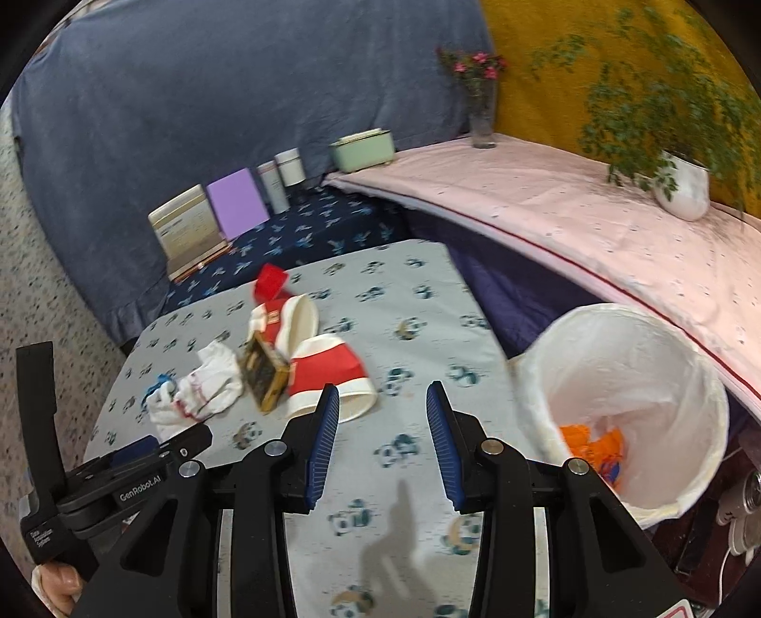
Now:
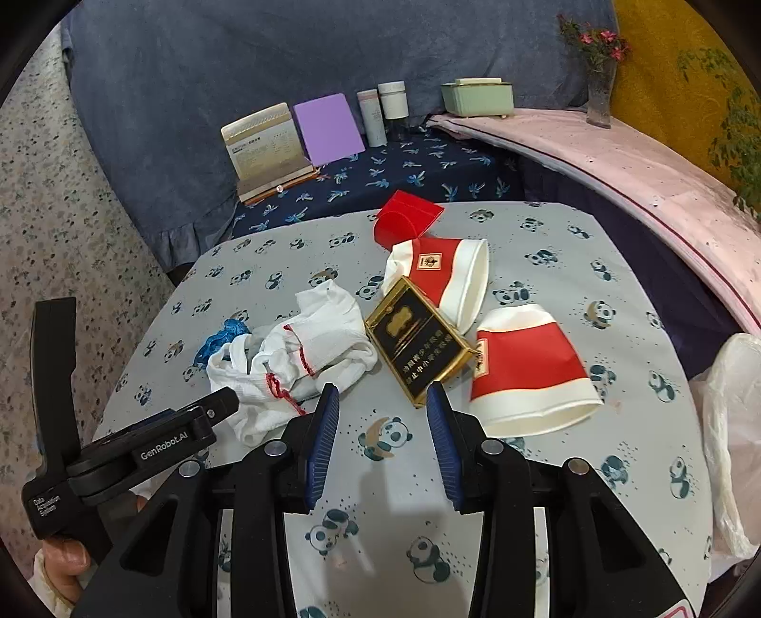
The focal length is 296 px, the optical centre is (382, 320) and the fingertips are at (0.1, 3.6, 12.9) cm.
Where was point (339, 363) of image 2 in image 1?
[221, 393]
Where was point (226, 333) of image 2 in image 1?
[159, 385]
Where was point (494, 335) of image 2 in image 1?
[301, 360]
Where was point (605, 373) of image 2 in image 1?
[402, 373]
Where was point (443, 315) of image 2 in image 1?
[274, 352]
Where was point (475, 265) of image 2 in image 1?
[294, 315]
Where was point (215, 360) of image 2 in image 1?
[151, 399]
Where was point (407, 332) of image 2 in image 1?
[255, 366]
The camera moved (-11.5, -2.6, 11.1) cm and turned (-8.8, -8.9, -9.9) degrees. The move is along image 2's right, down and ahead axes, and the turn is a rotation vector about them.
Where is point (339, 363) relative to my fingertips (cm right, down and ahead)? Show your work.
Match in image 1: (221, 393)
Lens distortion: too large to triangulate
Depth by eye ≈ 22.6 cm
Right of the camera ≈ -3.4 cm
Down from the camera ≈ 3.4 cm
Offset = (right, down, depth) − fingertips = (-3.4, 3.4, 22.6) − (0.1, 3.6, 12.9) = (-3.5, -0.2, 9.7) cm
Between the fingers? no
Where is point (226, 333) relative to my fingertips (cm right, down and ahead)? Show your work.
Match in image 1: (159, 385)
Lens distortion: too large to triangulate
Depth by eye ≈ 26.5 cm
Right of the camera ≈ -15.6 cm
Down from the camera ≈ 1.4 cm
Offset = (right, down, depth) − fingertips = (-15.6, 1.4, 26.5) − (0.1, 3.6, 12.9) = (-15.7, -2.2, 13.6) cm
Between the fingers? no
